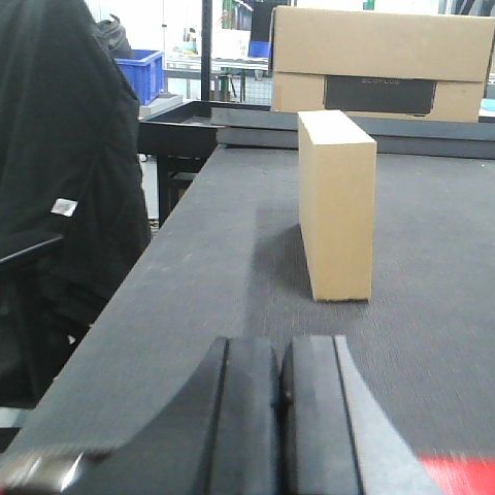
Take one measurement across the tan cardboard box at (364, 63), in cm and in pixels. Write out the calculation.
Physical size ~ 46.9 cm
Endpoints: (272, 59), (487, 69)
Size in pixels = sqrt((487 - 272)**2 + (69 - 59)**2) = 215 px
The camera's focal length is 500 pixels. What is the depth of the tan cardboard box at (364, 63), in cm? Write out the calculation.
Depth = focal length * physical size / size in pixels = 500 * 46.9 / 215 = 109.1 cm
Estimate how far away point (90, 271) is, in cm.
101.6
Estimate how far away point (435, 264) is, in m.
0.57
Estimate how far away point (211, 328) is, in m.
0.43
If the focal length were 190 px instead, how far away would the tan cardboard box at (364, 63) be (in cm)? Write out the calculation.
Depth = focal length * physical size / size in pixels = 190 * 46.9 / 215 = 41.4 cm
